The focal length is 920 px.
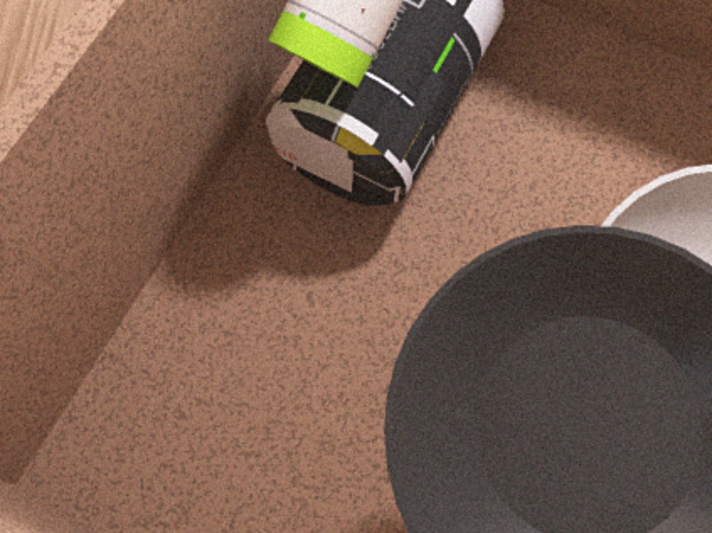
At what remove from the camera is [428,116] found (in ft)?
1.496

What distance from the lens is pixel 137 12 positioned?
1.227ft

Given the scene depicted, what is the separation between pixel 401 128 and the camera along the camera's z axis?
44.4 centimetres

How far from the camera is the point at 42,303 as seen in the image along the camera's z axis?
414 millimetres

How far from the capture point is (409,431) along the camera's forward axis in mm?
367

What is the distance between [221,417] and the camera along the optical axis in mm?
473

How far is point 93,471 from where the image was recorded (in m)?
0.469

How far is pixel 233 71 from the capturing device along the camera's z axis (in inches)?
18.83
